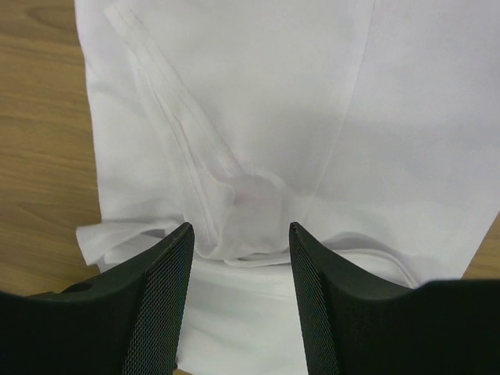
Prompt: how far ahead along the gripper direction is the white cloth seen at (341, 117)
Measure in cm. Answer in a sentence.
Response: Looking down the gripper's axis, the fingertips are behind the white cloth seen at (341, 117) by 5.7 cm.

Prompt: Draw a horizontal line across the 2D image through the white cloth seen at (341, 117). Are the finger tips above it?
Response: No.

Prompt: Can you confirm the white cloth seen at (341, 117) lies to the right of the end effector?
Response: Yes

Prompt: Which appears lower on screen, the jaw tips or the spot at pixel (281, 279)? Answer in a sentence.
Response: In the frame, the spot at pixel (281, 279) appears lower than the jaw tips.

